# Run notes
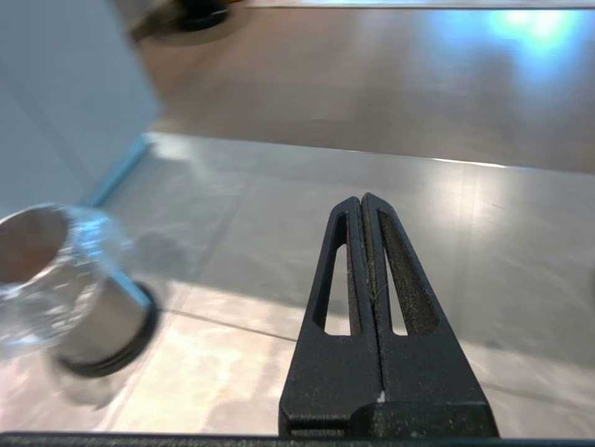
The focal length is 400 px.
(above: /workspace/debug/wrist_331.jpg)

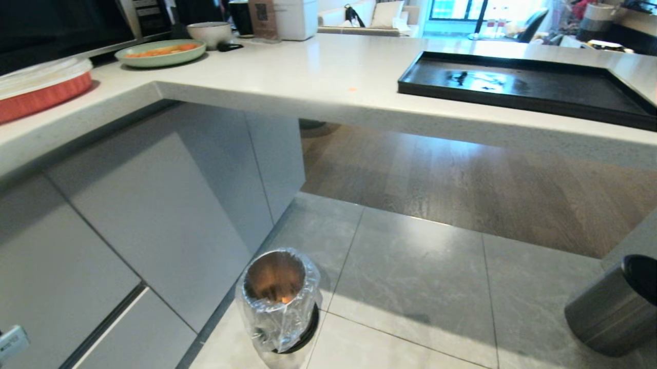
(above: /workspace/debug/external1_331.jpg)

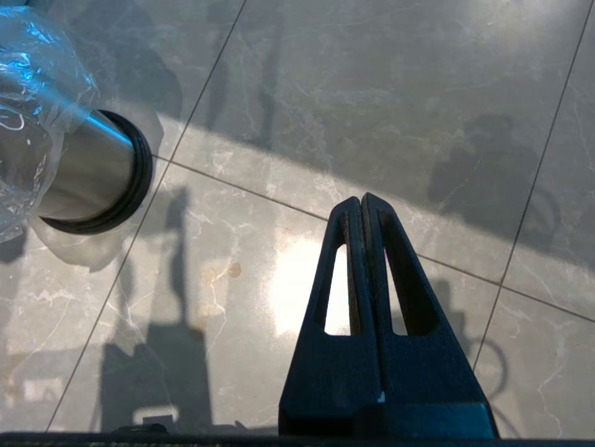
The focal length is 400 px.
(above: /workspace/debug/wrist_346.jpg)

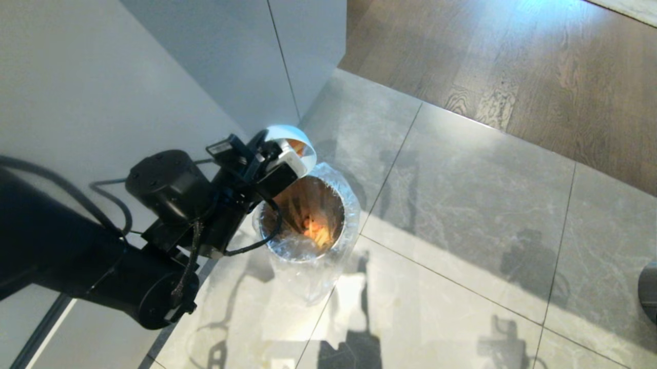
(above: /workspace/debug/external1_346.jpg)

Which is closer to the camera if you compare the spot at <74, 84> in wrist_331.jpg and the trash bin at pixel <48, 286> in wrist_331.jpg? The trash bin at pixel <48, 286> in wrist_331.jpg.
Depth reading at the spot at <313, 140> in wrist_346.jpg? 68.2 cm.
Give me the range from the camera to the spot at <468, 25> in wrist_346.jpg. 67.1 cm.
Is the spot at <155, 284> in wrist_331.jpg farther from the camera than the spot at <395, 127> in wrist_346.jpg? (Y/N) Y.
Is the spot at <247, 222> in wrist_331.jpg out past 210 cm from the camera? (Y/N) N.
